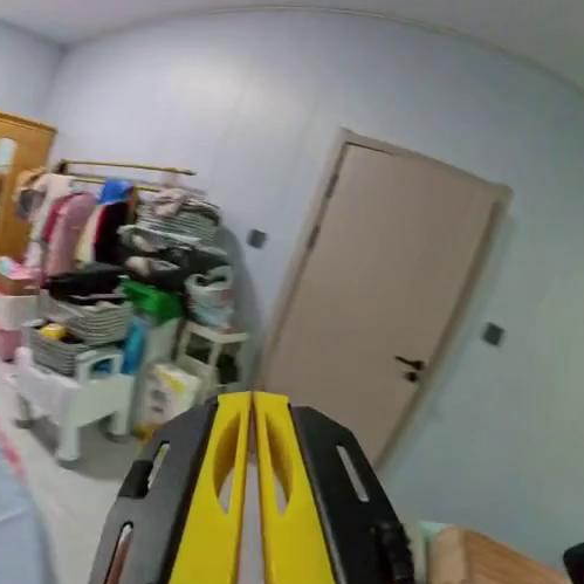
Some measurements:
<question>what is distance of the point at (238, 268) to the camera
Use m.</question>
<answer>2.00</answer>
<question>How far apart are the point at (0, 409) and the point at (27, 421) in real space, point to point, in m?</question>
<answer>0.24</answer>
<question>If I'm looking through this camera, how far away is the point at (480, 354), in m?</question>
<answer>1.57</answer>
<question>How far is the point at (27, 421) from where the picture was taken, in m?</question>
<answer>1.28</answer>
